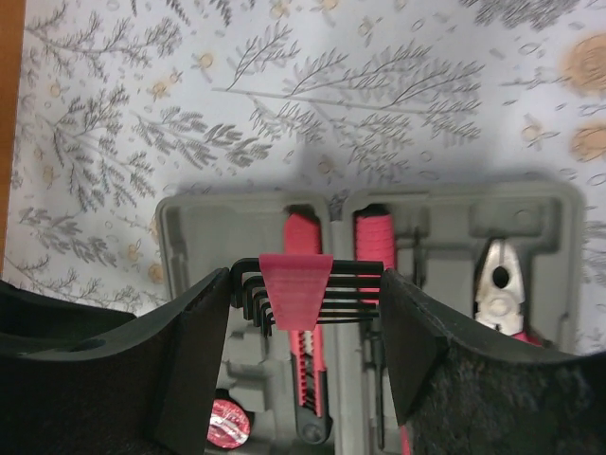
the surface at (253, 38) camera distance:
9.2 in.
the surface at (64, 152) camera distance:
11.6 in.
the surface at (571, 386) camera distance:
1.2 in.
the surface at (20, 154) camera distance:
12.1 in.
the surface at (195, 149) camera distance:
10.2 in.
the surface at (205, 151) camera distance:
10.1 in.
